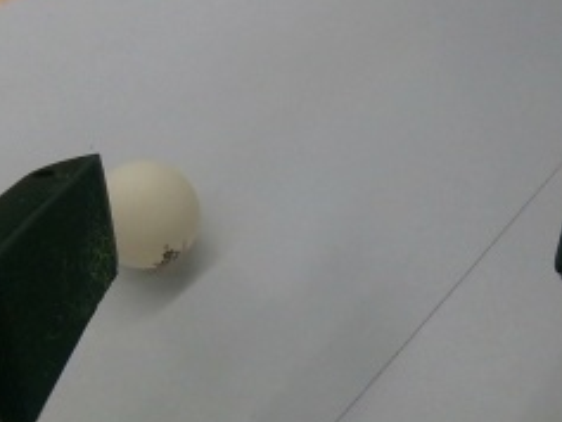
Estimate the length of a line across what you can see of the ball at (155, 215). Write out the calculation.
True size ≈ 3.7 cm
Opposite edges: (147, 162), (164, 265)
Size in pixels = √((164 - 147)² + (265 - 162)²) = 104 px
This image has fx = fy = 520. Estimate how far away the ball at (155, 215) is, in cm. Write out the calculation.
Distance = focal length × true size / size in pixels = 520 × 3.7 / 104 = 18.5 cm
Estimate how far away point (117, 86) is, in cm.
26.0
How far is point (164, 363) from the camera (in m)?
0.176
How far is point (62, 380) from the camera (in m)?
0.171
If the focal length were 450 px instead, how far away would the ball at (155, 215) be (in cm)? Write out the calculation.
Distance = focal length × true size / size in pixels = 450 × 3.7 / 104 = 16.0 cm
